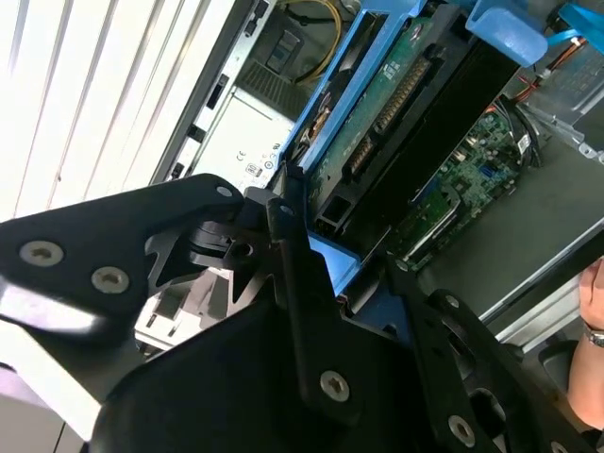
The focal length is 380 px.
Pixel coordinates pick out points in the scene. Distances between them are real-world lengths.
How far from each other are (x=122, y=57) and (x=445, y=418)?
46.5cm

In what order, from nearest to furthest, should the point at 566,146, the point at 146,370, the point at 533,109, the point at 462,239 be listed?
the point at 146,370 < the point at 533,109 < the point at 566,146 < the point at 462,239

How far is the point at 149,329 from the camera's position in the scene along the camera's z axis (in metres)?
0.640

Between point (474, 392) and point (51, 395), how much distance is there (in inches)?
3.72

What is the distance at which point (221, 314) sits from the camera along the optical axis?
42.1 cm

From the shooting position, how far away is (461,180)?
45.8 centimetres

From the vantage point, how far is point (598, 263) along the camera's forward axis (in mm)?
526

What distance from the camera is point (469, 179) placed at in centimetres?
45.6

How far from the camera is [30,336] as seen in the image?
6.1 cm

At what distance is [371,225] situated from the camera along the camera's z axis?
129 mm

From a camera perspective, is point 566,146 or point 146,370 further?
point 566,146

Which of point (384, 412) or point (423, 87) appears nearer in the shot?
point (384, 412)

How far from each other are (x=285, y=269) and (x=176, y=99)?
22.4 cm

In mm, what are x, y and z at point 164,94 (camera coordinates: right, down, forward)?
(-156, -150, 429)

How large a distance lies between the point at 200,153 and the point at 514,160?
35.9 cm

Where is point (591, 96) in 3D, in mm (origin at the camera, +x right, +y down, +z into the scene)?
(224, -99, 285)

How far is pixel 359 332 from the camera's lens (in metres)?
0.086
